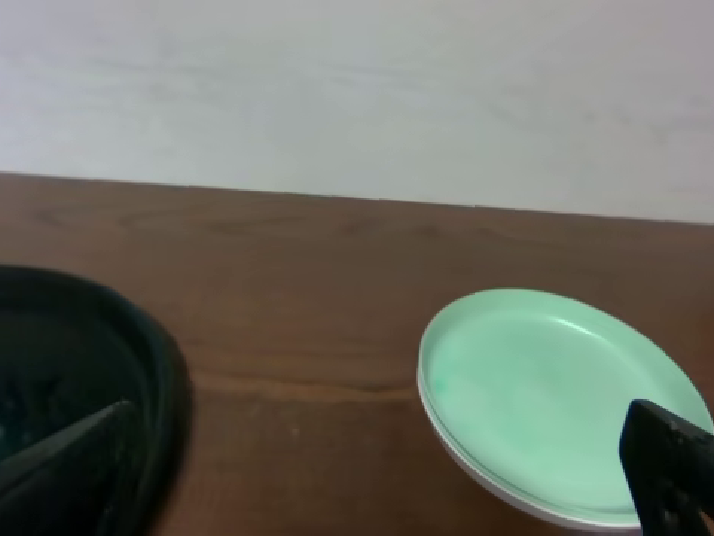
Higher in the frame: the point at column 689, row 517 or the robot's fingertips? the robot's fingertips
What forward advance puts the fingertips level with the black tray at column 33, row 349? 8.0 inches
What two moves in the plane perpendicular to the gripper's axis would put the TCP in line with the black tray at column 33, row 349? left: 9.3 inches; down: 4.7 inches
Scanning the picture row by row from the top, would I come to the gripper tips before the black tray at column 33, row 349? no
